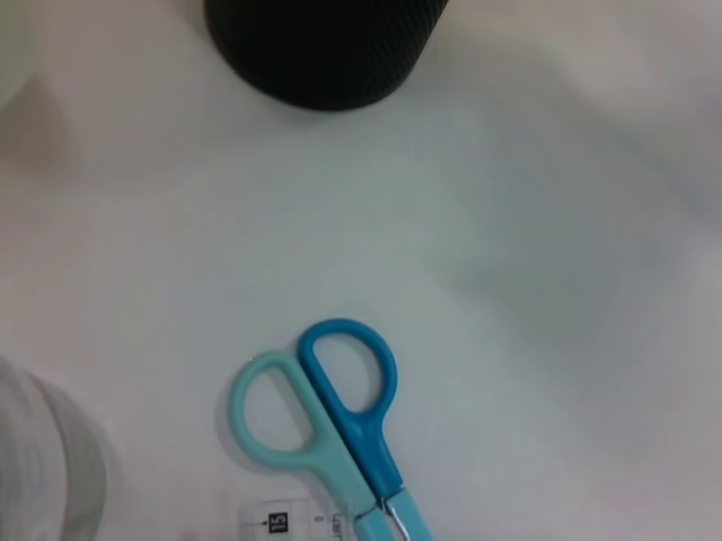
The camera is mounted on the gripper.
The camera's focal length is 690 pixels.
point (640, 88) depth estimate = 10.6 inches.
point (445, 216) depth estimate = 9.3 inches.
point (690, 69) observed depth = 11.0 inches.
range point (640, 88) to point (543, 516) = 6.6 inches.
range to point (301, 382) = 8.1 inches.
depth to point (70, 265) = 8.0 inches.
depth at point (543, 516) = 8.4 inches.
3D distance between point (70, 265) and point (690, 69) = 9.6 inches.
